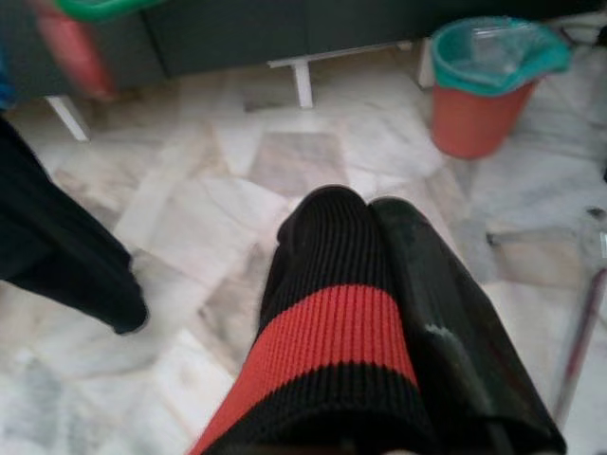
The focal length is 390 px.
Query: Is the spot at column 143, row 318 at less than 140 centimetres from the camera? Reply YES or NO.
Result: YES
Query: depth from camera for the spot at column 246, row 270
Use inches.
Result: 34.9 inches
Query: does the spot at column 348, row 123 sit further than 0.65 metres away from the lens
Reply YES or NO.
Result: YES
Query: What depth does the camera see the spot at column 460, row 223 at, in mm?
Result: 896 millimetres
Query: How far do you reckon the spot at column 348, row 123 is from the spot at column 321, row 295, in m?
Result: 1.130 metres
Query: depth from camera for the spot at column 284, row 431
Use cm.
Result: 6.4 centimetres
